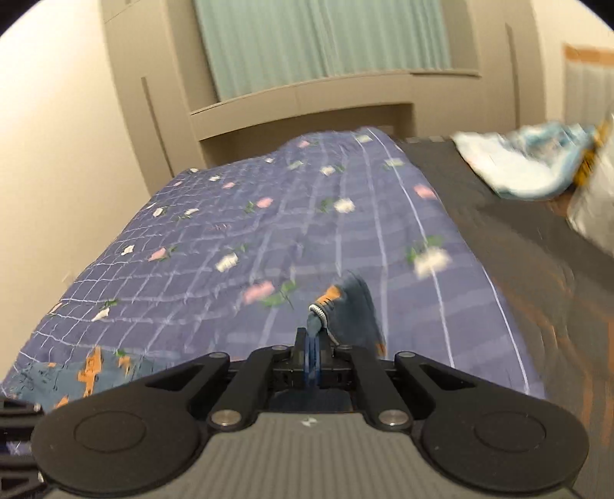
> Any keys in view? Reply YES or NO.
NO
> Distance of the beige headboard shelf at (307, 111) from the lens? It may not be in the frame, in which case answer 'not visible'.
5.0 feet
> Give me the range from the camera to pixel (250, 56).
5.5 feet
